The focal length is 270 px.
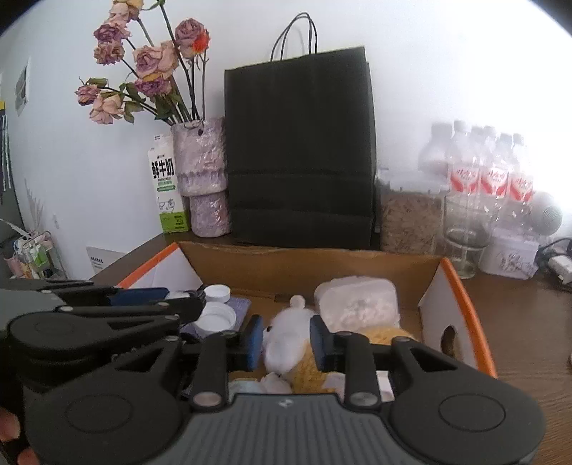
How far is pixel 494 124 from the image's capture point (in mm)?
327

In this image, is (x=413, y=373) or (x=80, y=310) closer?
(x=413, y=373)

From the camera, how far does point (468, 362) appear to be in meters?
0.145

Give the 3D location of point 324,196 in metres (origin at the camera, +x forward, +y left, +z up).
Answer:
(0.410, -0.059, 0.097)

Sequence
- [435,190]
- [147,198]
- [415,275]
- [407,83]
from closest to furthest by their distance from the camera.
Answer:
1. [415,275]
2. [435,190]
3. [407,83]
4. [147,198]

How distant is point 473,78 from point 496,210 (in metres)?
0.246

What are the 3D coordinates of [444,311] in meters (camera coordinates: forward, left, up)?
(0.212, -0.146, -0.050)

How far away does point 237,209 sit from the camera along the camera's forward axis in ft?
1.589

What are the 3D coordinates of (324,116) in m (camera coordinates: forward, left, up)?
(0.354, -0.055, 0.212)

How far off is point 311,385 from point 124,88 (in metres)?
0.610

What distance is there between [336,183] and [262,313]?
224 millimetres

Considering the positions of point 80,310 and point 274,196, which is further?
point 274,196

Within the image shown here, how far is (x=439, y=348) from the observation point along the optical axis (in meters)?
0.199

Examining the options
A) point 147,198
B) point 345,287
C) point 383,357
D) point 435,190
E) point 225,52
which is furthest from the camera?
point 147,198

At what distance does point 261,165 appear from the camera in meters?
0.432

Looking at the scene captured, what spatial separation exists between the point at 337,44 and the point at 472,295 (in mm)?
481

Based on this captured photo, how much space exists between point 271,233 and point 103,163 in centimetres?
74.1

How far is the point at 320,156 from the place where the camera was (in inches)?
15.10

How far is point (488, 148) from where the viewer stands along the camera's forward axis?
33.7 cm

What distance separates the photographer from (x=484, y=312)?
0.855 feet

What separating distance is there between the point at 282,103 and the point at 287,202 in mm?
167

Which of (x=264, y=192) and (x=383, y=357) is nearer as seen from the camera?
(x=383, y=357)

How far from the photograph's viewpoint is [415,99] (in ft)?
1.225
